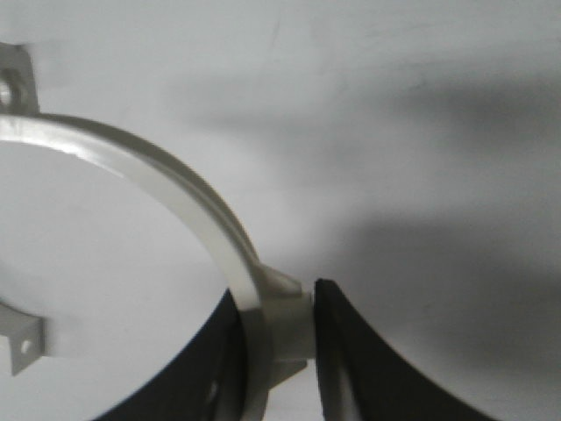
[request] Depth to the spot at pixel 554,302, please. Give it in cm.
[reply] about 17.4 centimeters
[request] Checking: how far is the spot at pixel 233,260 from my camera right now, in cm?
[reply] about 10.1 centimeters
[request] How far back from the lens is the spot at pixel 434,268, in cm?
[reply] about 18.1 centimeters
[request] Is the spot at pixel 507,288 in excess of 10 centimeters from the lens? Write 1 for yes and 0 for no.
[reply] 1
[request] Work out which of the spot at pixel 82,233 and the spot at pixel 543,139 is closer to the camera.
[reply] the spot at pixel 543,139
